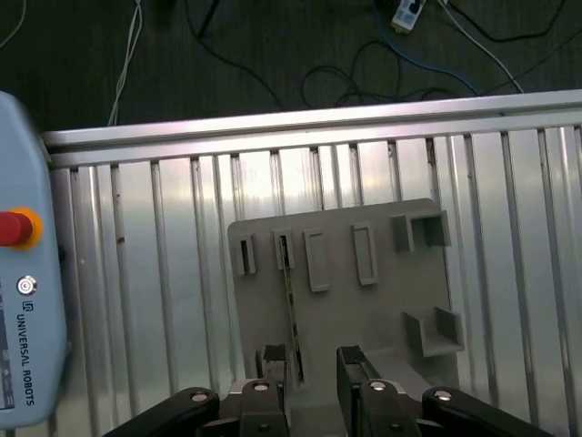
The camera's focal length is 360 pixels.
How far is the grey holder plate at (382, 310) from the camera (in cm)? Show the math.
Actual size ≈ 20.5 cm
Edge pixels: (242, 333), (449, 305)
Apparent size = √((449 - 242)² + (333 - 305)²) = 209 px
Distance = focal length · actual size / apparent size = 360 · 20.5 / 209 = 35.3 cm
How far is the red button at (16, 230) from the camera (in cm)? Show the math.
Actual size ≈ 2.5 cm
Edge pixels: (16, 213), (16, 244)
Apparent size = 244 - 213 = 31 px
Distance = focal length · actual size / apparent size = 360 · 2.5 / 31 = 29.0 cm
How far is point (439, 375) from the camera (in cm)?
35.3
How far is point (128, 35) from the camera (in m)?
1.184
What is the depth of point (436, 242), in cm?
33.8
